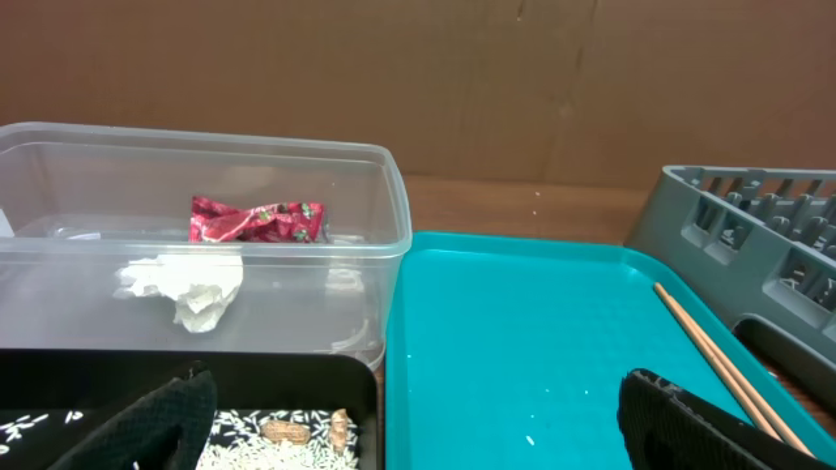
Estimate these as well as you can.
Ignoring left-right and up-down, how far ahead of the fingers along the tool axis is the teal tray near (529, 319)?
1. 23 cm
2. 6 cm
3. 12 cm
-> 1
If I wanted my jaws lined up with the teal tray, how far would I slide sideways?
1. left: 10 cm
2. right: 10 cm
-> 2
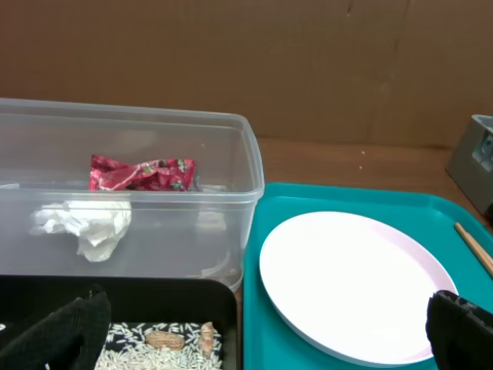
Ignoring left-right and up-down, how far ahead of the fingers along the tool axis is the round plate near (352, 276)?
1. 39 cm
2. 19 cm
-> 2
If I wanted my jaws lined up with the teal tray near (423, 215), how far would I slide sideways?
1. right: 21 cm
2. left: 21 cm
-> 1
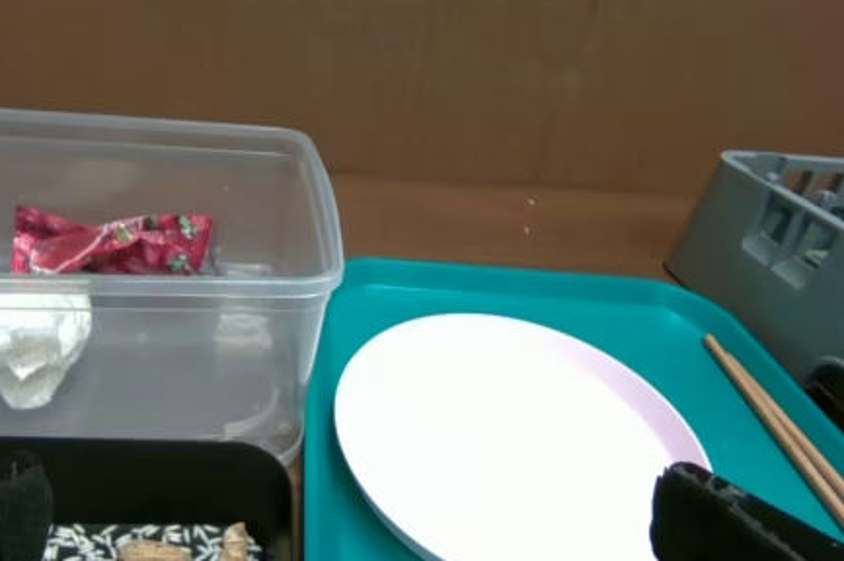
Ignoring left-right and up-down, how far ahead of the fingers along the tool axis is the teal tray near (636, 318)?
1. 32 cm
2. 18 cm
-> 1
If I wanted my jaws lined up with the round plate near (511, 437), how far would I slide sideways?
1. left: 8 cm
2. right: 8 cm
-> 2
